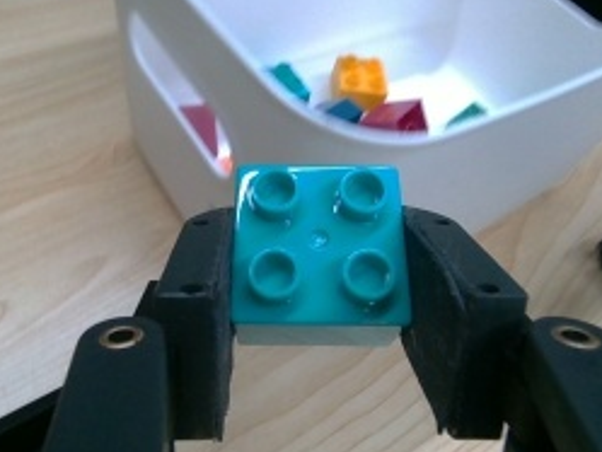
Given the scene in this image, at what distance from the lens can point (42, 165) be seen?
0.28 m

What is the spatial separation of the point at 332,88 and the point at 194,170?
6.45 inches

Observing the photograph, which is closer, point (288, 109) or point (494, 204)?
point (288, 109)

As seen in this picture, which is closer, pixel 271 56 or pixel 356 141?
pixel 356 141

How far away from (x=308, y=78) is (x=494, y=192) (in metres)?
0.16

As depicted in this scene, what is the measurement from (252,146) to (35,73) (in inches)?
9.01

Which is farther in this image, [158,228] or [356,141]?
[158,228]

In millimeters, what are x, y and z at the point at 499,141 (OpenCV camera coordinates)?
(65, -28, 177)

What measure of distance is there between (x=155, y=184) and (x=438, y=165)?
180 millimetres

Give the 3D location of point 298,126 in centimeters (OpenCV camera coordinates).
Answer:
(-0.1, -2.7, 14.1)

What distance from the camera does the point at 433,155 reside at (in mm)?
154

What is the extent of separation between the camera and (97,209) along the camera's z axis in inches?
10.88

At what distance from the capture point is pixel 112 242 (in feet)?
0.88

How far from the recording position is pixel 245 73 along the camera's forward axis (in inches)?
5.73

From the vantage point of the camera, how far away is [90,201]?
27.8 cm

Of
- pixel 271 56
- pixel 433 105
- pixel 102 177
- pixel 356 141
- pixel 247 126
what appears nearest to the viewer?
pixel 356 141

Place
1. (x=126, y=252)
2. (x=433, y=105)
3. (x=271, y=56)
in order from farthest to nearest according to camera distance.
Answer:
1. (x=433, y=105)
2. (x=271, y=56)
3. (x=126, y=252)

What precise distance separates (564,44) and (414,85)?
0.10m

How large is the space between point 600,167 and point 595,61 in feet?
0.31

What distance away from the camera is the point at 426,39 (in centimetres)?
39.7

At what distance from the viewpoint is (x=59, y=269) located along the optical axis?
0.25 meters

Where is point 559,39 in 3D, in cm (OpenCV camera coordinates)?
(15.7, -11.4, 33.0)

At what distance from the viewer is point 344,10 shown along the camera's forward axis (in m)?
0.35
